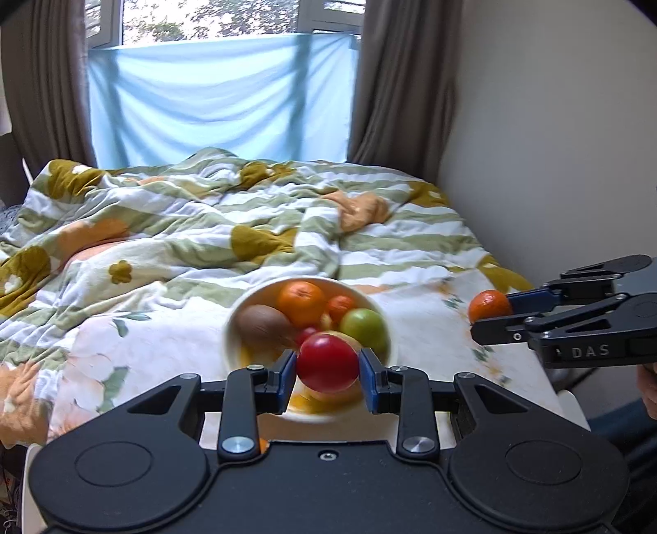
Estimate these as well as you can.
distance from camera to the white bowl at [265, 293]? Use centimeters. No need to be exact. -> 38
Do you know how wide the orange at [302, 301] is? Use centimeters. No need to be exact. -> 6
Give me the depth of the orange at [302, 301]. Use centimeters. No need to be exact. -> 35
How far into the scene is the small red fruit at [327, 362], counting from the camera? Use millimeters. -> 134
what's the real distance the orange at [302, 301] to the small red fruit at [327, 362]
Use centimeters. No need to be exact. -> 22
